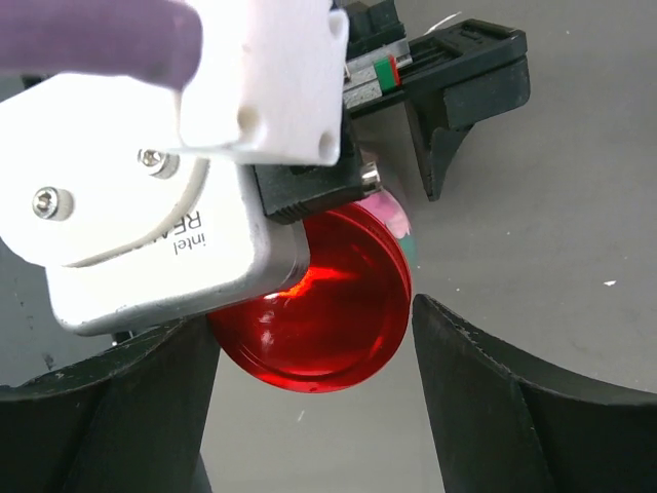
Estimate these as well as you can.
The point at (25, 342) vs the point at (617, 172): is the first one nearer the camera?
Nope

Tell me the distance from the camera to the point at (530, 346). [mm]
260 mm

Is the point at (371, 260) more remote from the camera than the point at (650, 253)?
Nope

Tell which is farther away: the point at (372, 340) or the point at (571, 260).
The point at (571, 260)

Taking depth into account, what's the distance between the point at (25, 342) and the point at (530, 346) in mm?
367 mm

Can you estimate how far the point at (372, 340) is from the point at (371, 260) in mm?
26 mm

